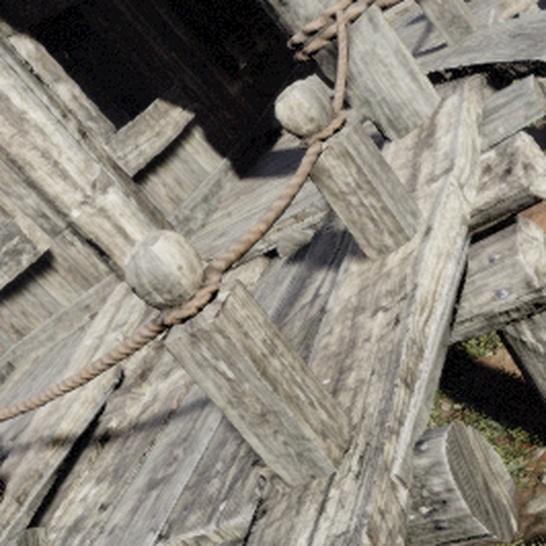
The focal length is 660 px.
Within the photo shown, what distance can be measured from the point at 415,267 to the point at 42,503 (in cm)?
235

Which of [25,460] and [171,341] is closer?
[171,341]

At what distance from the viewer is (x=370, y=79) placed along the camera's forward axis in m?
3.61

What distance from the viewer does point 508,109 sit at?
11.9 ft

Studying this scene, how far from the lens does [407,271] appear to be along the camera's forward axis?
2.39 m

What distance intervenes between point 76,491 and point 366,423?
1.96 metres

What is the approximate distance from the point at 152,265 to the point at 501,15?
486cm

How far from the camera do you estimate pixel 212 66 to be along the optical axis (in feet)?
22.3

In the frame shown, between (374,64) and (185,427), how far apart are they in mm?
2069

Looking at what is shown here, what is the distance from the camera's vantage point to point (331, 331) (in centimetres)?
247

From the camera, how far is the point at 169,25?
662cm

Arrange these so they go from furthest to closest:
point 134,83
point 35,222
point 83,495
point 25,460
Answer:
1. point 134,83
2. point 35,222
3. point 25,460
4. point 83,495

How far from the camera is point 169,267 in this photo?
1.66 metres

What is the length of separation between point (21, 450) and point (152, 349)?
38.5 inches

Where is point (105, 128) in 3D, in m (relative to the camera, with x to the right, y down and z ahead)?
(-1.28, -1.06, 5.17)

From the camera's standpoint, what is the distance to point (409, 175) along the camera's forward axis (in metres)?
3.21

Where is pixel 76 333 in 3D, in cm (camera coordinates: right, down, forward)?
(-159, 51, 520)

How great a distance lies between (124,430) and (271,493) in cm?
172

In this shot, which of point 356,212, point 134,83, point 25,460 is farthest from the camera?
point 134,83

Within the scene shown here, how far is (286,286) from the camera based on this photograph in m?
3.62

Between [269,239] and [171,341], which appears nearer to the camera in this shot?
[171,341]

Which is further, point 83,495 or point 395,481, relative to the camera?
point 83,495

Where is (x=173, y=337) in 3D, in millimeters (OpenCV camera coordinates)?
(-268, 180, 1736)
